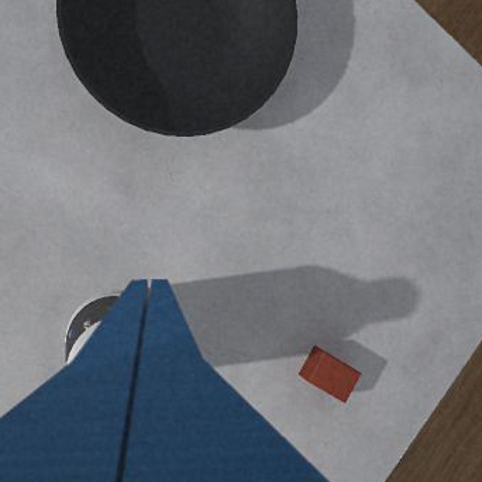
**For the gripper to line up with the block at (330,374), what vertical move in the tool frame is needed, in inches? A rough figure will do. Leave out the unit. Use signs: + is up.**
-9

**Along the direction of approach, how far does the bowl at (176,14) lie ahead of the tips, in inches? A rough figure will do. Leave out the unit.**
13

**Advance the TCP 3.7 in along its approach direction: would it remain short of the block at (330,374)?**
yes

